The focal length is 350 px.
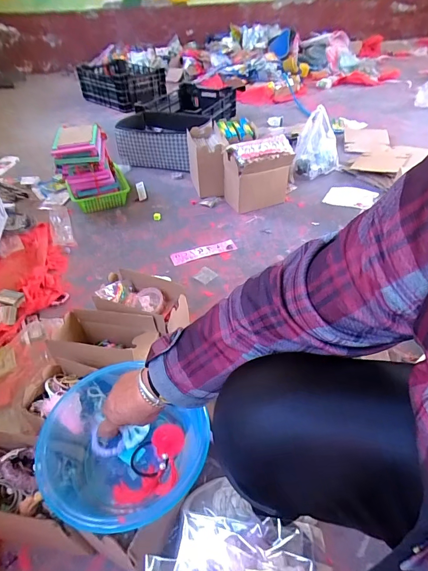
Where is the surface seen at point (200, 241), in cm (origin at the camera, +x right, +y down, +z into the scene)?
(-5.0, -16.2, 128.9)

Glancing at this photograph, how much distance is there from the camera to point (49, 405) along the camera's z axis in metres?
0.596

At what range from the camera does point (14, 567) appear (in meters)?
0.570

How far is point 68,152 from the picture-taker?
4.384 ft

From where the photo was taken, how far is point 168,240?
4.186 ft

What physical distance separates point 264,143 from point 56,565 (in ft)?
4.339

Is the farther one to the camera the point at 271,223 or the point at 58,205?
the point at 58,205

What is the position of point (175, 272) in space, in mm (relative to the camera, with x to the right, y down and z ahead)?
(-129, -43, 1151)

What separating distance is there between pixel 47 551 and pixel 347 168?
178.1cm

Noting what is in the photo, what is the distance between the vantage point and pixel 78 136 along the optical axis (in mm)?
1491

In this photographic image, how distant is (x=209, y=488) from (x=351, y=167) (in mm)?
1582

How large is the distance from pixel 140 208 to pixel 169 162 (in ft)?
1.419

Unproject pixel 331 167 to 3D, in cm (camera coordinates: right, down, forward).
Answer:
(57.7, -57.9, 169.8)

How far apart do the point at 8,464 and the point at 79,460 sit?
104 millimetres

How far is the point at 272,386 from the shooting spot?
1.017 ft

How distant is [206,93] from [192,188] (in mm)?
1328

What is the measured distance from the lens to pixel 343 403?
12.01 inches

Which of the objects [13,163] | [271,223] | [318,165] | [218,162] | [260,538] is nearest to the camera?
[260,538]

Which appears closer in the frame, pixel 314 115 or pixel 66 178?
pixel 66 178

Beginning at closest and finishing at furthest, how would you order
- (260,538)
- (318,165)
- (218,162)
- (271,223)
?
1. (260,538)
2. (271,223)
3. (218,162)
4. (318,165)

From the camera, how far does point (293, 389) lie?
12.17 inches

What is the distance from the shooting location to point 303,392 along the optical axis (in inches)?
12.13

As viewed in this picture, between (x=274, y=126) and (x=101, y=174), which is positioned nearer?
(x=101, y=174)
